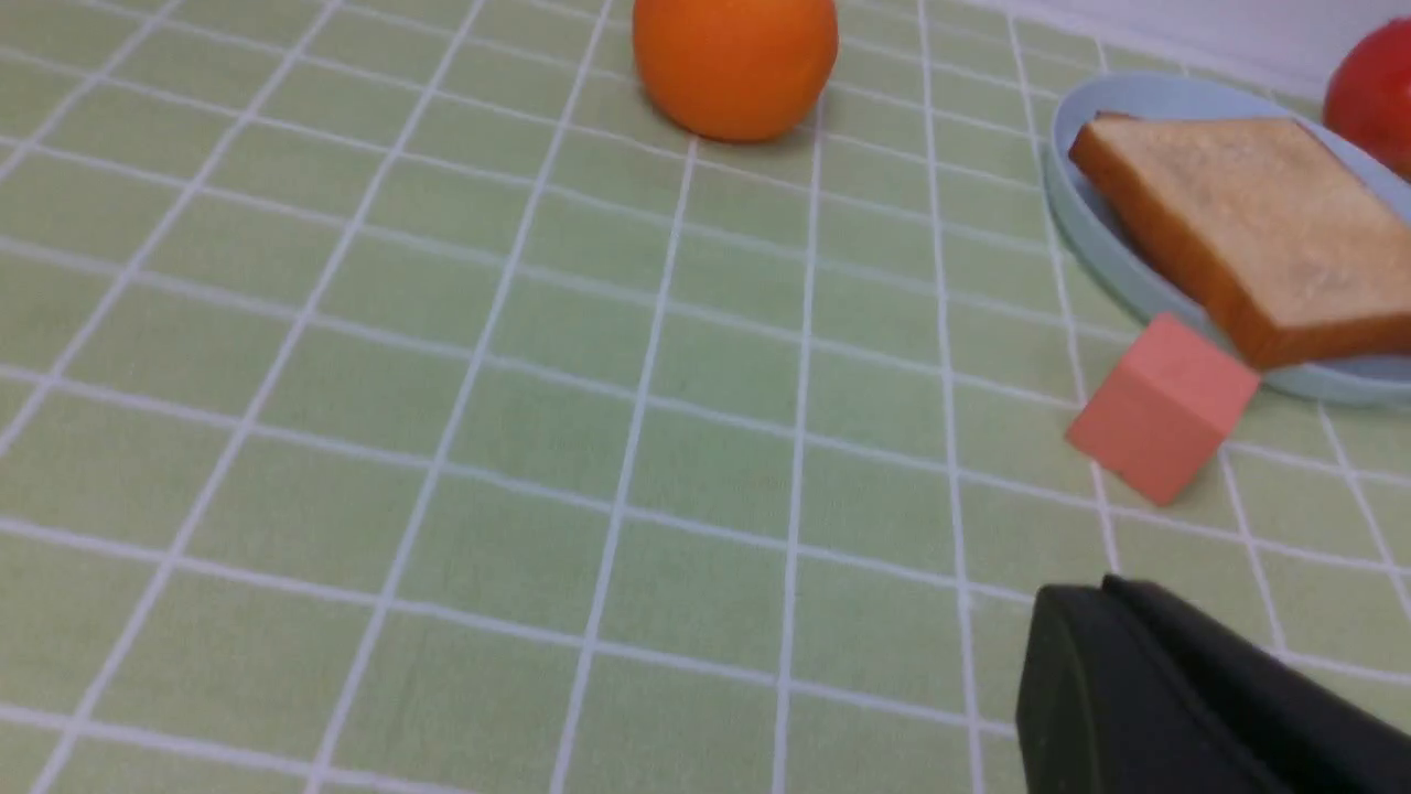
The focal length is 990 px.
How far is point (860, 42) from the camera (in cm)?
45.0
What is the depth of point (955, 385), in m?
0.314
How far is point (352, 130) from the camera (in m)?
0.326
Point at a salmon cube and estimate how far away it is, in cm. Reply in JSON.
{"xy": [1159, 407], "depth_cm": 28.5}
